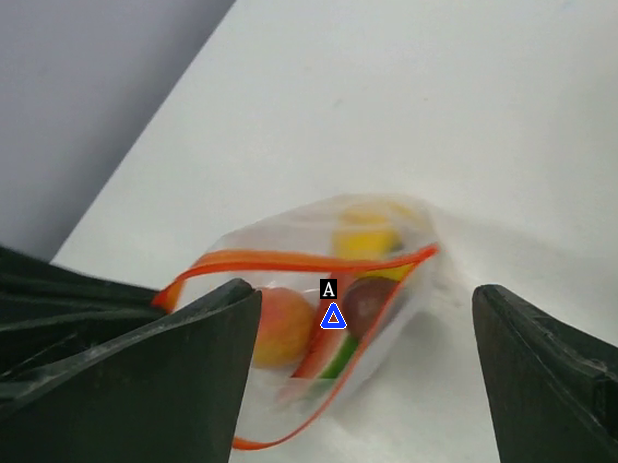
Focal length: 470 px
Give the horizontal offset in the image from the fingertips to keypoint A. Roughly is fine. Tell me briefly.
Close to 31 mm to the left.
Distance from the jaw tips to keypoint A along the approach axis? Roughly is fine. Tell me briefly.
Around 125 mm to go.
